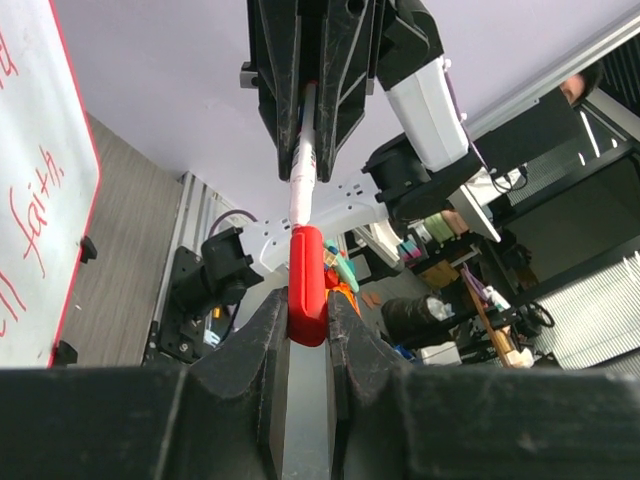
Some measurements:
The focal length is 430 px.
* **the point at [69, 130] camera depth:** 0.475 meters
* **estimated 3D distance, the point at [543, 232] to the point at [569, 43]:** 4.531 meters
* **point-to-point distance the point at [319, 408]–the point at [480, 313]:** 2.443 meters
